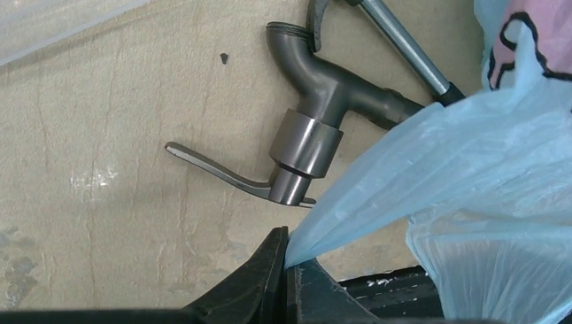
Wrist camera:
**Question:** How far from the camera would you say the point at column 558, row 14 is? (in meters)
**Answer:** Maybe 0.117 m.

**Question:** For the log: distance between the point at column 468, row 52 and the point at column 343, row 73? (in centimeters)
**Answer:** Somewhere around 7.7 cm.

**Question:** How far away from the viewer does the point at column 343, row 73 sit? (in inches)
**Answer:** 6.8 in, roughly.

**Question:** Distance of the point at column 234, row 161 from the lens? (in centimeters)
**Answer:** Its depth is about 19.6 cm.

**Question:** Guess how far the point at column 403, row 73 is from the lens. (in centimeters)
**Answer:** Roughly 19.5 cm.

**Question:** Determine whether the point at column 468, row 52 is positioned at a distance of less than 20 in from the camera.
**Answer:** yes

